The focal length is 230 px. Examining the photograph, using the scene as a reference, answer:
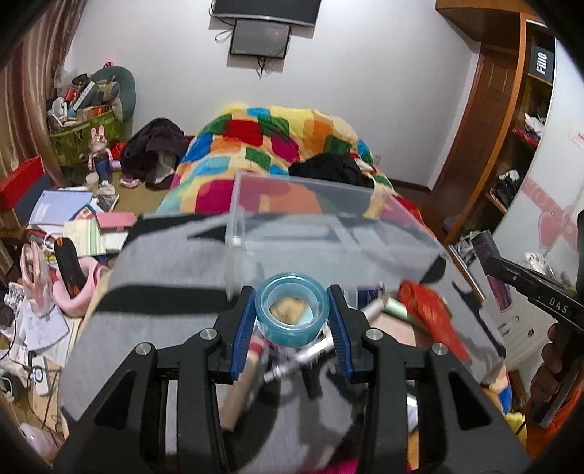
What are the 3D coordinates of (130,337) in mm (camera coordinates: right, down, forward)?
(-147, 92, 148)

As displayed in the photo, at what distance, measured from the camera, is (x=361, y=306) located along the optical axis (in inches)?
8.88

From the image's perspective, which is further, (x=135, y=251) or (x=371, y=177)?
(x=371, y=177)

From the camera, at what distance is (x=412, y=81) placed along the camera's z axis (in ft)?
4.787

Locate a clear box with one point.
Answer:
(310, 219)

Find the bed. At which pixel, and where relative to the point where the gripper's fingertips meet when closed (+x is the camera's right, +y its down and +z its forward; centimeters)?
(153, 277), offset (-15.1, 1.1, 7.8)

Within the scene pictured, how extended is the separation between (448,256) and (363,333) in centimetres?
40.7

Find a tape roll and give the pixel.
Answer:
(290, 308)

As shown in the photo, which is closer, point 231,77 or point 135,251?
point 135,251

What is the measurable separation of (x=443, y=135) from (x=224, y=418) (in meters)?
2.738

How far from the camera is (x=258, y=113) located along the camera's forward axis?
33.30 inches

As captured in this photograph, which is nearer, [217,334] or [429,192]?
[217,334]

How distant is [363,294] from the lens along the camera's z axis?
226 mm

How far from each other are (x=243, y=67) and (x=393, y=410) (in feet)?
5.976

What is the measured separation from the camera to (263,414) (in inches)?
5.07

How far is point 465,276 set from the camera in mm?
1201

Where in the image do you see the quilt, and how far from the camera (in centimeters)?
[270, 142], 81.4 centimeters

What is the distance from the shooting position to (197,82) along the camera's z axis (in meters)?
1.275

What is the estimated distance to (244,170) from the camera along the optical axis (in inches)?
25.49

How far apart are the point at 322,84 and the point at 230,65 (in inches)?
28.45

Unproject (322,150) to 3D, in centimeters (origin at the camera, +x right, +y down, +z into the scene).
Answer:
(13.0, -37.4, 92.7)
